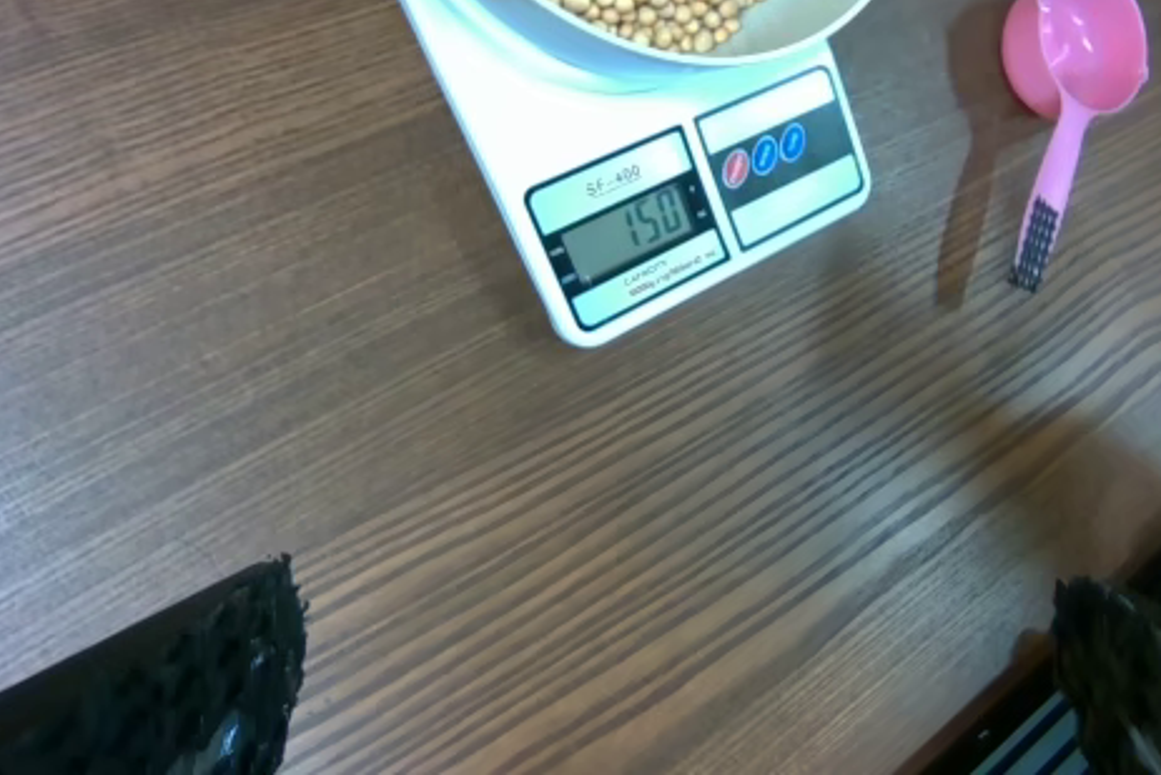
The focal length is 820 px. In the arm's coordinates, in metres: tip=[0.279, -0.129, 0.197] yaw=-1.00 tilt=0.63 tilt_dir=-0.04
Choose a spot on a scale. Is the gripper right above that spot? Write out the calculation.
Scale: at (665, 176)
Going straight down, the gripper lands at: (466, 443)
Error right in the picture ≈ 0.067 m
Error up in the picture ≈ 0.099 m
Picture right, in the arm's axes = (cos(yaw), sin(yaw)) = (cos(-1.00), sin(-1.00)) = (0.540, -0.841)
Picture up, in the arm's axes = (-sin(yaw), cos(yaw)) = (0.841, 0.540)
Move = error right × picture right + error up × picture up = 0.067 × (0.540, -0.841) + 0.099 × (0.841, 0.540) = (0.119, -0.003) m
Goal = tip + move = (0.279, -0.129) + (0.119, -0.003) = (0.398, -0.132) m
Length of the move = √(0.119² + (-0.003)²) = 0.119 m
Lined up (within 0.02 m)? 0.119 ≥ 0.02, so no
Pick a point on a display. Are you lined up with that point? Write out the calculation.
Display: at (643, 224)
Going straight down, the gripper lands at: (466, 443)
Error right in the picture ≈ 0.059 m
Error up in the picture ≈ 0.081 m
Picture right, in the arm's axes = (cos(yaw), sin(yaw)) = (cos(-1.00), sin(-1.00)) = (0.540, -0.841)
Picture up, in the arm's axes = (-sin(yaw), cos(yaw)) = (0.841, 0.540)
Move = error right × picture right + error up × picture up = 0.059 × (0.540, -0.841) + 0.081 × (0.841, 0.540) = (0.100, -0.006) m
Goal = tip + move = (0.279, -0.129) + (0.100, -0.006) = (0.379, -0.135) m
Length of the move = √(0.100² + (-0.006)²) = 0.100 m
Lined up (within 0.02 m)? 0.100 ≥ 0.02, so no
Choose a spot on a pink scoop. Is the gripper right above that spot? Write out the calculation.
Pink scoop: at (1074, 31)
Going straight down, the gripper lands at: (466, 443)
Error right in the picture ≈ 0.293 m
Error up in the picture ≈ 0.198 m
Picture right, in the arm's axes = (cos(yaw), sin(yaw)) = (cos(-1.00), sin(-1.00)) = (0.540, -0.841)
Picture up, in the arm's axes = (-sin(yaw), cos(yaw)) = (0.841, 0.540)
Move = error right × picture right + error up × picture up = 0.293 × (0.540, -0.841) + 0.198 × (0.841, 0.540) = (0.325, -0.139) m
Goal = tip + move = (0.279, -0.129) + (0.325, -0.139) = (0.604, -0.268) m
Length of the move = √(0.325² + (-0.139)²) = 0.353 m
Lined up (within 0.02 m)? 0.353 ≥ 0.02, so no
